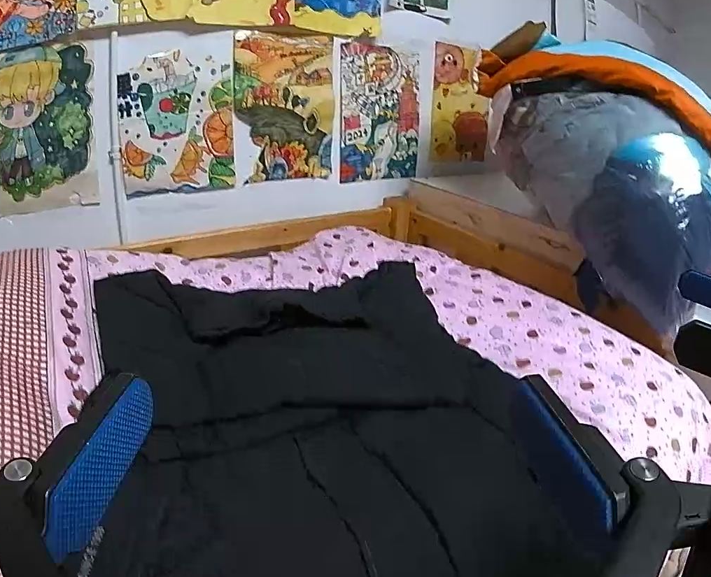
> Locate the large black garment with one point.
<310, 419>
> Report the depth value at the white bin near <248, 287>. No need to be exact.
I'd need a view that shows the white bin, and this one doesn't.
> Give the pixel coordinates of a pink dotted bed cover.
<583, 357>
